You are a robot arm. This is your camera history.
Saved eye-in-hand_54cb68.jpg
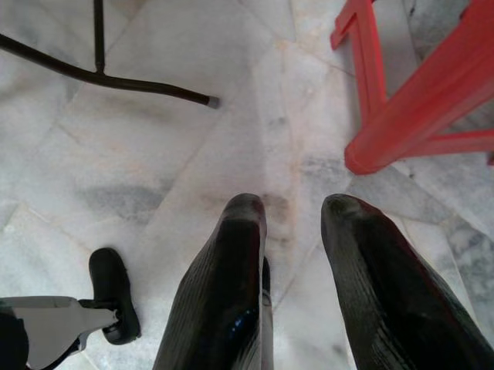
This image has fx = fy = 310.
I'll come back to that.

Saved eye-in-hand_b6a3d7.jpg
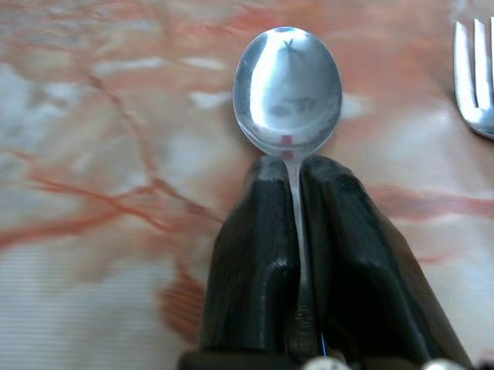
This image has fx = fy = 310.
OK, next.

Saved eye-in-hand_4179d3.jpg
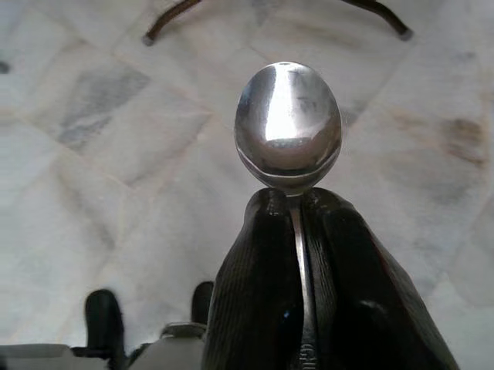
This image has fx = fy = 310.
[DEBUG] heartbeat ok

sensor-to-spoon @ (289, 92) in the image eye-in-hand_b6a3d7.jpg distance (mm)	128
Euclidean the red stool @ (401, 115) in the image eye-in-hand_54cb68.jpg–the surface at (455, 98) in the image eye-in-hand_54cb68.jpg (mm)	93
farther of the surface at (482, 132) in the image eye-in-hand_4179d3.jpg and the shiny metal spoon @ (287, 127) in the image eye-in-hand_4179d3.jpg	surface at (482, 132) in the image eye-in-hand_4179d3.jpg
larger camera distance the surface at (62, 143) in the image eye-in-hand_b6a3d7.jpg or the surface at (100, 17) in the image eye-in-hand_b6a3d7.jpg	surface at (100, 17) in the image eye-in-hand_b6a3d7.jpg
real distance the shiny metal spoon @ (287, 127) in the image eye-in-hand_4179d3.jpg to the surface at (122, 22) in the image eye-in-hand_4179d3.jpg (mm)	930
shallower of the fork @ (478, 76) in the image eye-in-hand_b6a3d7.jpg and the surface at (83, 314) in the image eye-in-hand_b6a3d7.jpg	surface at (83, 314) in the image eye-in-hand_b6a3d7.jpg
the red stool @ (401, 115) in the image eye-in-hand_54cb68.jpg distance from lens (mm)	452
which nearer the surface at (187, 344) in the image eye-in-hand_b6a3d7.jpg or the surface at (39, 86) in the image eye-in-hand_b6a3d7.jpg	surface at (187, 344) in the image eye-in-hand_b6a3d7.jpg
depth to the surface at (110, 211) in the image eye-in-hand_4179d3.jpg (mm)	695
